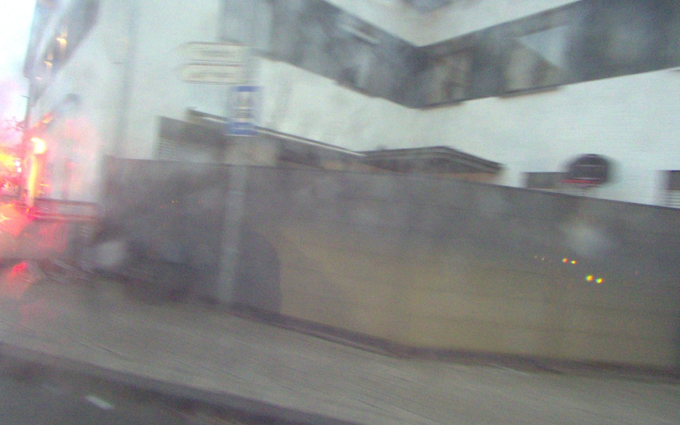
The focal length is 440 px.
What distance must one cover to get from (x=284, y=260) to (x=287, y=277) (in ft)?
0.73

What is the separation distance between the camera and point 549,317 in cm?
521

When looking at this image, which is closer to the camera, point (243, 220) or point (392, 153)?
point (243, 220)

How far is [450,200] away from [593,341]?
237 centimetres

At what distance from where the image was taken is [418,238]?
494cm

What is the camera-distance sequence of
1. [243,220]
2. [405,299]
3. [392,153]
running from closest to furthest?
[405,299] → [243,220] → [392,153]

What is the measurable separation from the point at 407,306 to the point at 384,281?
1.21ft

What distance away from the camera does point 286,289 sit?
557cm

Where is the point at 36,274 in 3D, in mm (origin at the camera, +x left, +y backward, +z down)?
(4727, -6607, 934)

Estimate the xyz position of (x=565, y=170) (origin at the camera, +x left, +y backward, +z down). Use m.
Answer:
(-4.56, -9.31, -0.81)

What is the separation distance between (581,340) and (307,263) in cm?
331

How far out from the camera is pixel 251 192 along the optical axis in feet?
19.0

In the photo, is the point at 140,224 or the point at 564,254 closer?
the point at 564,254

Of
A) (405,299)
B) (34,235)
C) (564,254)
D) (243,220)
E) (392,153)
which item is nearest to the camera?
(405,299)

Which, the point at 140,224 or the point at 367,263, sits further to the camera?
the point at 140,224

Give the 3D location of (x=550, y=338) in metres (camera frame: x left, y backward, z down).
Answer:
(-2.39, -5.16, 1.39)

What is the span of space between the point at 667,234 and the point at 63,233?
8.34 m

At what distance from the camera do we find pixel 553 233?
523cm

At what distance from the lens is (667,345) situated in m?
5.46

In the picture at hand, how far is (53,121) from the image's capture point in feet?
39.9

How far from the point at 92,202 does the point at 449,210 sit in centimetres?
605

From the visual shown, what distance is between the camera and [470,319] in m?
5.04

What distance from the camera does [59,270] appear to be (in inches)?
277
